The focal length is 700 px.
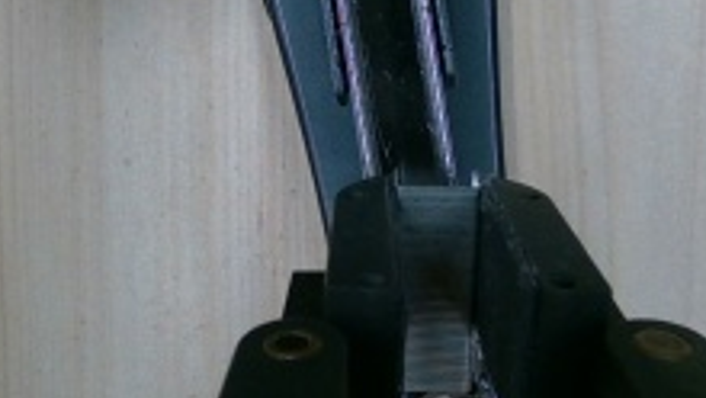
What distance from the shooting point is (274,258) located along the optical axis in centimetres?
17.1

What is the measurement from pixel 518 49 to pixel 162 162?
0.09m

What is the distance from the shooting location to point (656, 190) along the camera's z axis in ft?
0.53

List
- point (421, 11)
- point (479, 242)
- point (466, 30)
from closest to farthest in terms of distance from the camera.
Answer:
point (479, 242) < point (421, 11) < point (466, 30)

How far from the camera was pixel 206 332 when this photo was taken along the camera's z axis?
17.4 cm

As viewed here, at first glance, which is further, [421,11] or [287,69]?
[287,69]

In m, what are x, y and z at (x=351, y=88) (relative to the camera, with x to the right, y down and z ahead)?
(0.000, -0.020, 0.128)

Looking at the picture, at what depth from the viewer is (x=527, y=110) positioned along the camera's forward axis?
0.538 ft

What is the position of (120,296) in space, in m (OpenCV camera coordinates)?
(-0.058, 0.024, 0.175)

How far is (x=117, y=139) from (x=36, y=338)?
55 mm

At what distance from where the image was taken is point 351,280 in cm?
7.6

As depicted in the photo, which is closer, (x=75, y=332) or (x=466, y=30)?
(x=466, y=30)

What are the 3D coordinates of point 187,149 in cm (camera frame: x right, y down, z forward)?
(-4.0, -1.2, 17.1)

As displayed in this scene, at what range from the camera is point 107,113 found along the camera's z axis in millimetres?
172

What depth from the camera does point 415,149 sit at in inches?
4.52

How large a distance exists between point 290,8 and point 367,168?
0.157 feet

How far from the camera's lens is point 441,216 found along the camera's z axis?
0.341 feet

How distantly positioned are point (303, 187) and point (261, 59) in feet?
0.11

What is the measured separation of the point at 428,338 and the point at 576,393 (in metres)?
0.03

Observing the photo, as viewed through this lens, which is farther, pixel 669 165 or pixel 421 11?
pixel 669 165

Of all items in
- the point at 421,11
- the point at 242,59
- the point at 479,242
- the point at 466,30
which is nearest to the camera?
the point at 479,242

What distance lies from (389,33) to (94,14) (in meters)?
0.08

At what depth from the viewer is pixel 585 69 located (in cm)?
16.2
